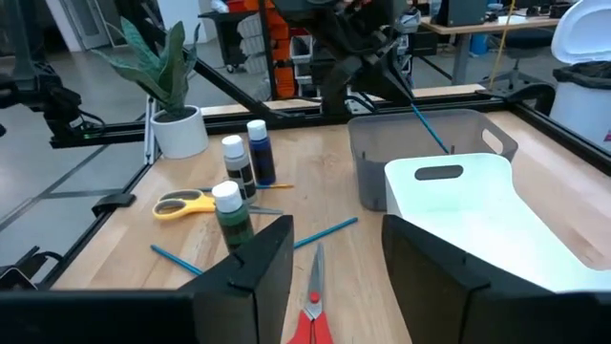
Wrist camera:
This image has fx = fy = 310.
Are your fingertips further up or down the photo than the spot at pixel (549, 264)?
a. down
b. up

b. up

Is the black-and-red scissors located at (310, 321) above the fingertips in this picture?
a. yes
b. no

b. no

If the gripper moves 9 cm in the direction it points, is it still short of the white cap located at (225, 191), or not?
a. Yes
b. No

a. Yes

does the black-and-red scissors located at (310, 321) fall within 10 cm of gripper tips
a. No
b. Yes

a. No

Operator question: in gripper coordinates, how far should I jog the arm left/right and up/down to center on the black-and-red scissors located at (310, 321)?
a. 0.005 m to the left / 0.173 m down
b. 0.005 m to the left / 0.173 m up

a. 0.005 m to the left / 0.173 m down

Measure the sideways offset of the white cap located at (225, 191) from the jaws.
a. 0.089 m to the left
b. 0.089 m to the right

a. 0.089 m to the left

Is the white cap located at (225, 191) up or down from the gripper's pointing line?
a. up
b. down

b. down

